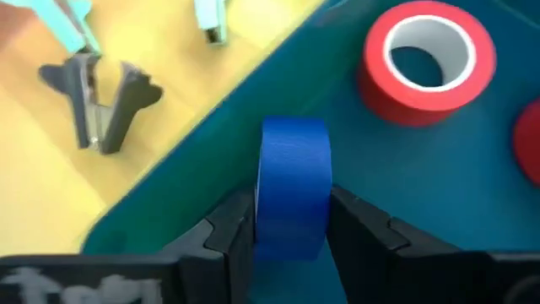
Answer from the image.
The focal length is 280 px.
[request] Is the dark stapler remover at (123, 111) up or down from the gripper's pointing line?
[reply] Up.
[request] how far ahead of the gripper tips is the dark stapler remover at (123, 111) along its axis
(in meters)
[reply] About 0.051 meters.
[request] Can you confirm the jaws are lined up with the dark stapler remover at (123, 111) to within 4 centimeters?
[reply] Nope.
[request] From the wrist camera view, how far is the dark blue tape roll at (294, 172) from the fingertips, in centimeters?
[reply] roughly 1.7 centimeters
